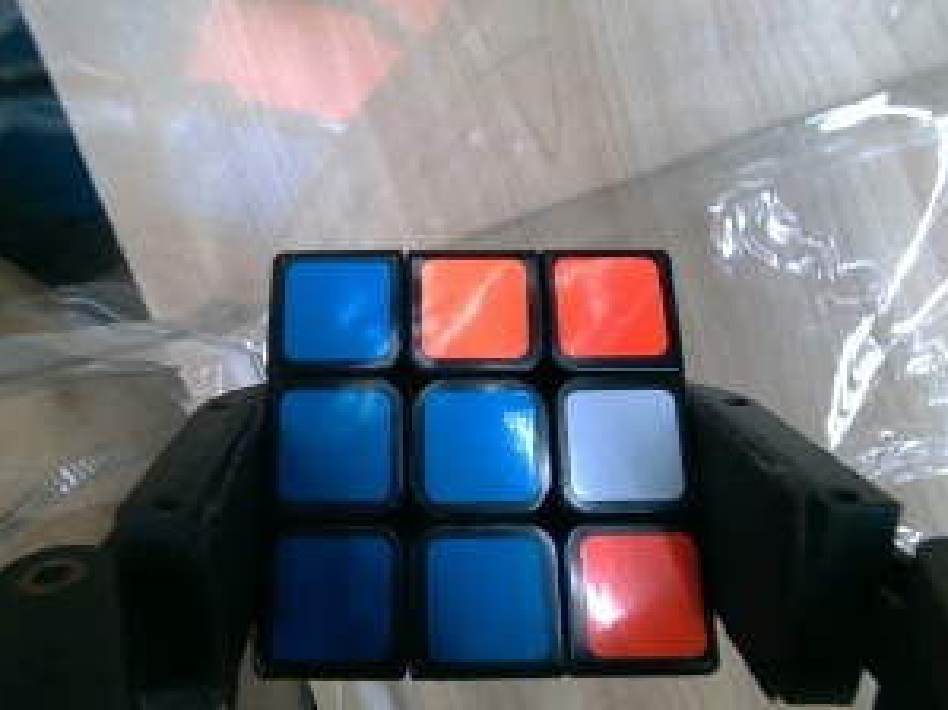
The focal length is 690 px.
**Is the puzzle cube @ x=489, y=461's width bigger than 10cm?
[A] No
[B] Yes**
A

